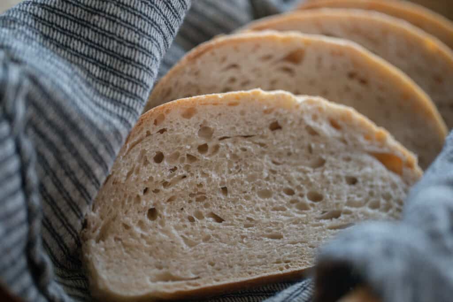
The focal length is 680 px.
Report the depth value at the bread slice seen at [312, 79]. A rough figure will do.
The camera is 282 millimetres from the bread slice seen at [312, 79].
